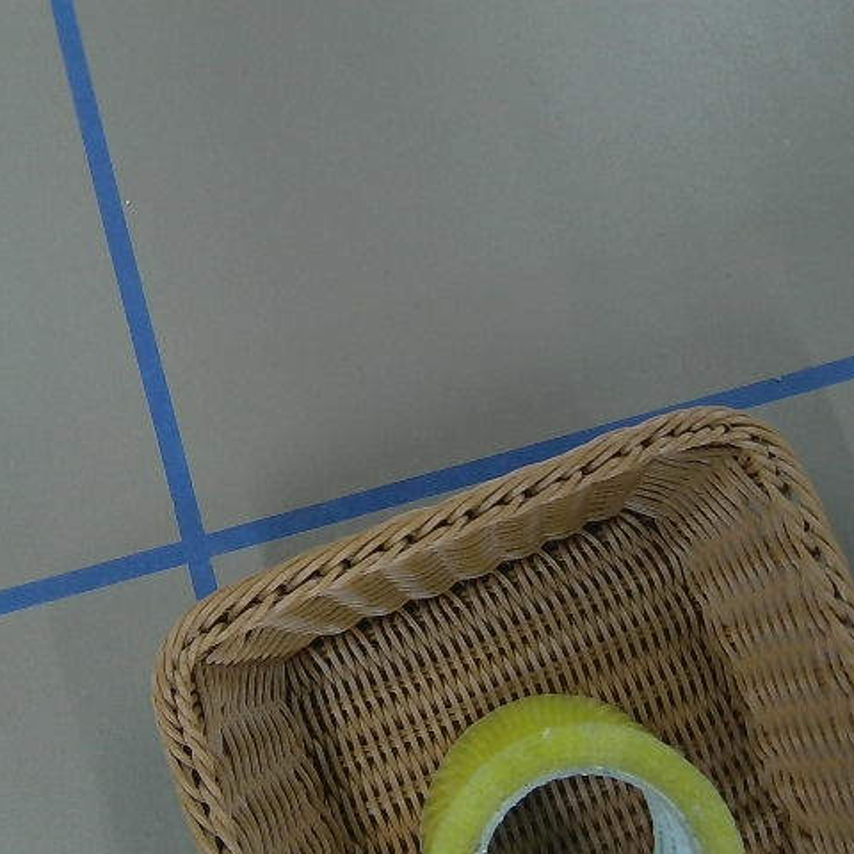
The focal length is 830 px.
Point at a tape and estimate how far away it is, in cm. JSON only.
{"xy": [531, 742], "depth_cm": 29.1}
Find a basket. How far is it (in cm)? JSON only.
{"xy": [653, 570], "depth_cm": 34.7}
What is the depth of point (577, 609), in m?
0.34
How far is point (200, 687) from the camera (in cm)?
29.4
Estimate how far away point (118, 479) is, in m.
0.37
